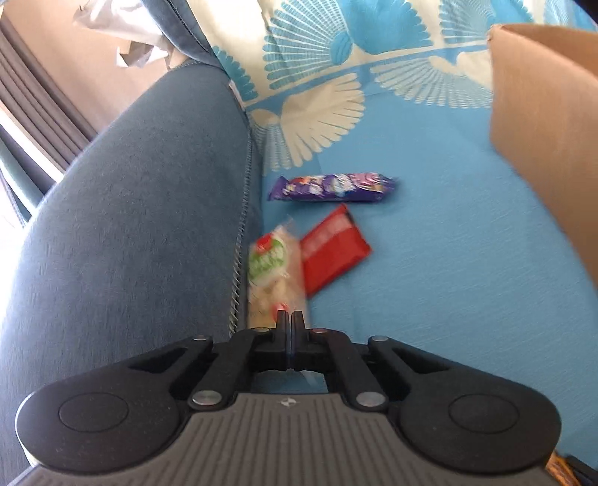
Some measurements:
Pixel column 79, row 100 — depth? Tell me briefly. Roughly 530 mm from the viewpoint.
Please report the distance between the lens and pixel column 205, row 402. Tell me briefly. Around 57 mm.
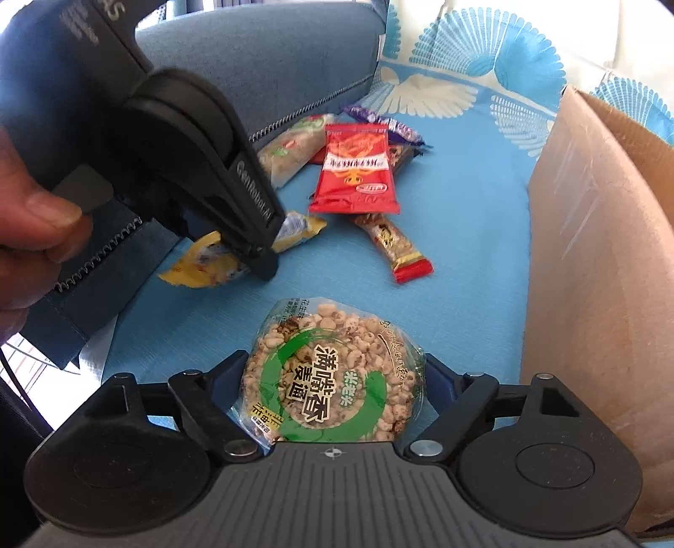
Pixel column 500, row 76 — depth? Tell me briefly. Roughly 378 mm from the viewpoint.
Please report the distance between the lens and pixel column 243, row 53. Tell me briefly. Around 215 mm.
